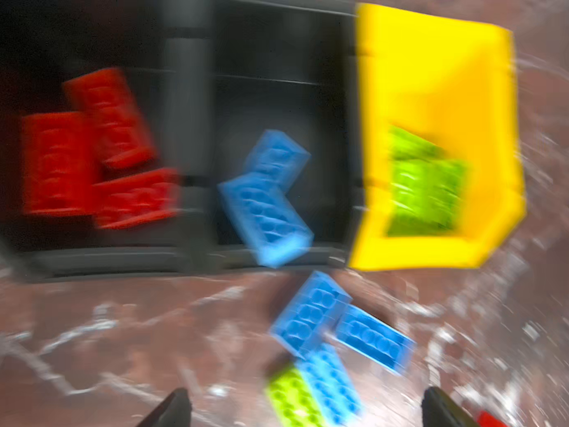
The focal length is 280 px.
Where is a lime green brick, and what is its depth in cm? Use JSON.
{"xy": [296, 406], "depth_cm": 23.4}
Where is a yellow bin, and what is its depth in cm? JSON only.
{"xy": [436, 66], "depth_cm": 24.7}
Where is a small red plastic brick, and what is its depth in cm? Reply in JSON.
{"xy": [98, 91], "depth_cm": 21.3}
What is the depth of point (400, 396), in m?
0.273
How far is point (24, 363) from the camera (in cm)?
21.5
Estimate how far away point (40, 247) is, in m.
0.193
